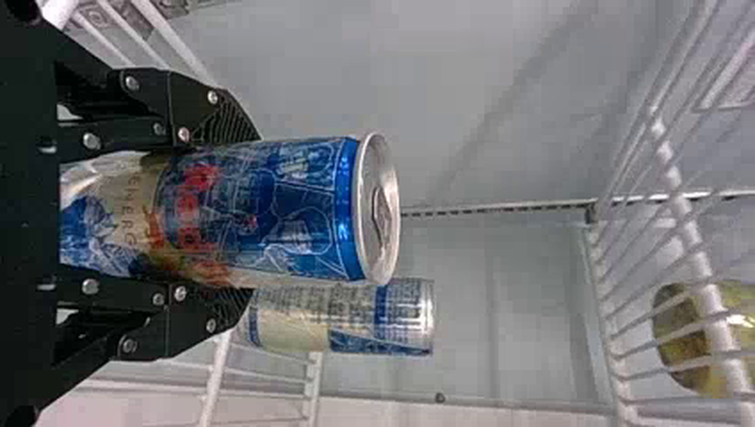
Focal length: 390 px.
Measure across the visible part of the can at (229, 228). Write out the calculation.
Real span ≈ 4.8 cm
Edges: (228, 147), (231, 284)
Span in pixels = √((231 - 228)² + (284 - 147)²) = 137 px
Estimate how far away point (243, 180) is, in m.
0.123
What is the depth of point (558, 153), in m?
0.318
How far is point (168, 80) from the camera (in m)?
0.131
